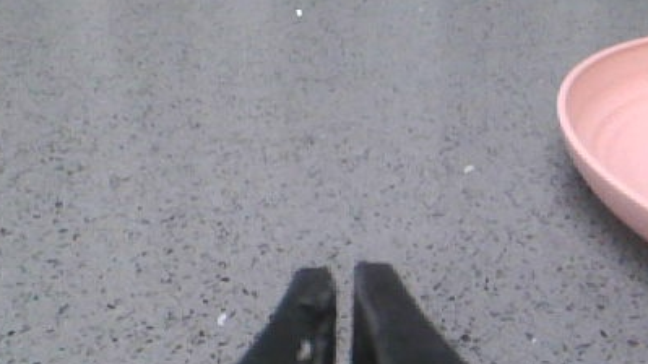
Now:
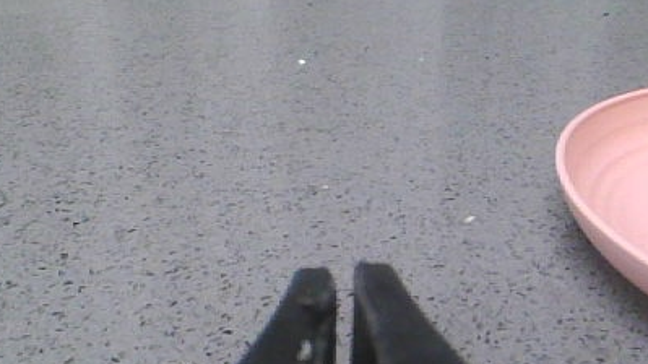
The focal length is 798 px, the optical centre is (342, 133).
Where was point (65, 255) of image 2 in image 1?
[60, 204]
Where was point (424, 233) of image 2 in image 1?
[423, 182]
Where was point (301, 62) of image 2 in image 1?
[298, 12]
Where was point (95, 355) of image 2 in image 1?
[90, 301]
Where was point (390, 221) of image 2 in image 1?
[389, 171]
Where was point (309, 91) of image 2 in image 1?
[306, 42]
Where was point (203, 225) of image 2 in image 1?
[200, 174]
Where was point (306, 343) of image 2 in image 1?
on the gripper
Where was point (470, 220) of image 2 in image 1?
[469, 169]
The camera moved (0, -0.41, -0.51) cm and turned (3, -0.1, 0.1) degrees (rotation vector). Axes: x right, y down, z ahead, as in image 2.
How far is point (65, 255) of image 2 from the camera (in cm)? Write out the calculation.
Match in image 1: (60, 204)
Lens distortion: small
With the camera's turn undone = (60, 204) rotated by (-3, 0.1, -0.1) degrees = (60, 247)
Shift in y = 247 - 255 = -8 px, too small to triangulate
Depth by eye ≈ 28.6 cm
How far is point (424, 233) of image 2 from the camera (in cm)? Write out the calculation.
Match in image 1: (423, 182)
Lens distortion: small
With the camera's turn undone = (423, 182) rotated by (-3, 0.1, -0.1) degrees = (425, 224)
Shift in y = 224 - 233 = -9 px, too small to triangulate
Depth by eye ≈ 30.3 cm
